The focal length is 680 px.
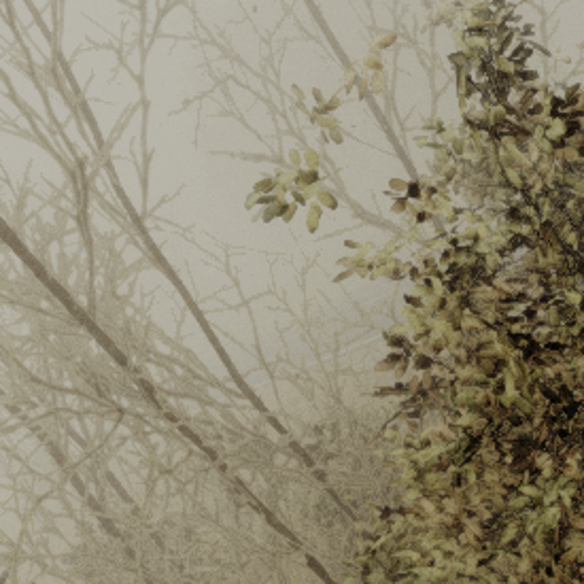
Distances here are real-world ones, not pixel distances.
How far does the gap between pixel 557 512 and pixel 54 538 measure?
2193 cm

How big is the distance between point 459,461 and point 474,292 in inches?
40.0

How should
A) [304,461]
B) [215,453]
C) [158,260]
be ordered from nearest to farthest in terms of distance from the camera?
[215,453] < [158,260] < [304,461]

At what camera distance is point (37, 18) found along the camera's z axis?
623 centimetres

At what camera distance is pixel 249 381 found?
2496 centimetres

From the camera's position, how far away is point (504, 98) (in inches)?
142

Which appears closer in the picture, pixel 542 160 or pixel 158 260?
pixel 542 160

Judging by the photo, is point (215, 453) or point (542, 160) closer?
point (542, 160)

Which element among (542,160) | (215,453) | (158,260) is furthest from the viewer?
(158,260)

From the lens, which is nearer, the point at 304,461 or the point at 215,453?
the point at 215,453

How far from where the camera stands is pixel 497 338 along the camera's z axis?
9.43ft

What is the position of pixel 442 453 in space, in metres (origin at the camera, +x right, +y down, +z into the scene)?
(1.01, 1.06, 4.36)

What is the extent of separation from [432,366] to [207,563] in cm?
876

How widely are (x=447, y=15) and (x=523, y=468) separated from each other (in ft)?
12.5

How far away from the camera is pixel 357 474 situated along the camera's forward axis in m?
7.32

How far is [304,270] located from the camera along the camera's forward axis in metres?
8.12

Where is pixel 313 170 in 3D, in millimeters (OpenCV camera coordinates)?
(108, -508, 2867)

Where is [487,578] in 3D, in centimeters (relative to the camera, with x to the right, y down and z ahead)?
(140, 202, 466)

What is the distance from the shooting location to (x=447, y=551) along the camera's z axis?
15.9 feet
